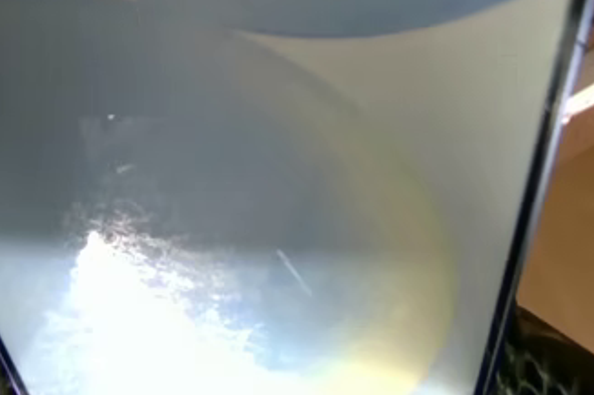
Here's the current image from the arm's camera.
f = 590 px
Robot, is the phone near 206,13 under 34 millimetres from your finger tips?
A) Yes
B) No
B
